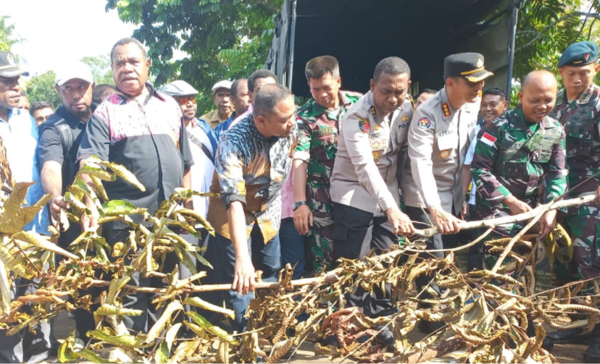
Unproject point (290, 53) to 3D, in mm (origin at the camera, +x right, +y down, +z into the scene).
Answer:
(-94, -1232, 5492)

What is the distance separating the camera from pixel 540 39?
795 cm

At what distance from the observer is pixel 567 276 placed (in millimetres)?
3752

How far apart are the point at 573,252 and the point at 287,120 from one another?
1.95m

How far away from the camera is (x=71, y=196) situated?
211 cm

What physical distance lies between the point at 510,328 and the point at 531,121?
1.53m

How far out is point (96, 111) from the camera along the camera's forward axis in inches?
123

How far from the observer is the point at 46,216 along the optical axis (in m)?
3.75

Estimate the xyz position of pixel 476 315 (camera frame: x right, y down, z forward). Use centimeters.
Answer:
(67, 51, 219)

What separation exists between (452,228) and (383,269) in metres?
0.51

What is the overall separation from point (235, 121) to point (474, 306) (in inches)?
67.8

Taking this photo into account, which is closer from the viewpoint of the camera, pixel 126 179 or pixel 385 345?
pixel 126 179

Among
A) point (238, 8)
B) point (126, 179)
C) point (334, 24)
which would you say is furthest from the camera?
point (238, 8)

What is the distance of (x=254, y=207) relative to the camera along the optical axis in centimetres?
321

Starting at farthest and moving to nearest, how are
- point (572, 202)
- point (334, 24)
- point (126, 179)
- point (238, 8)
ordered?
point (238, 8) > point (334, 24) > point (572, 202) > point (126, 179)

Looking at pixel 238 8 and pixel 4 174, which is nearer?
pixel 4 174

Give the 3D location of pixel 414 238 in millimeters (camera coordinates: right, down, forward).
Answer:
(717, 355, 3596)

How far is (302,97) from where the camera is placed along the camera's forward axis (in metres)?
9.45

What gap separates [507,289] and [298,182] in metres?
1.48

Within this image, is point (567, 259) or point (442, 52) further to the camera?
point (442, 52)

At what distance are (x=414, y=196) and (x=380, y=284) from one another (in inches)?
30.7

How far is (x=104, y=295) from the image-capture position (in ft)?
7.00

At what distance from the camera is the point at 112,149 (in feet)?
10.3
